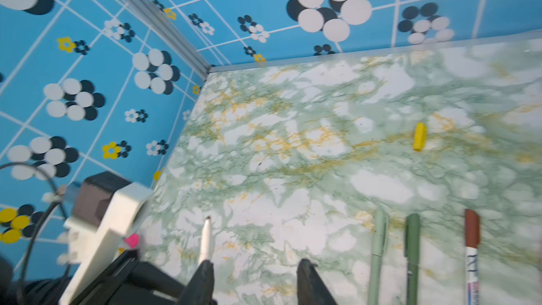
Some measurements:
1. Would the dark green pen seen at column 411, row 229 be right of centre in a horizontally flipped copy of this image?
No.
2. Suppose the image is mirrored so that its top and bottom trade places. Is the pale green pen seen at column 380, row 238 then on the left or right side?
Right.
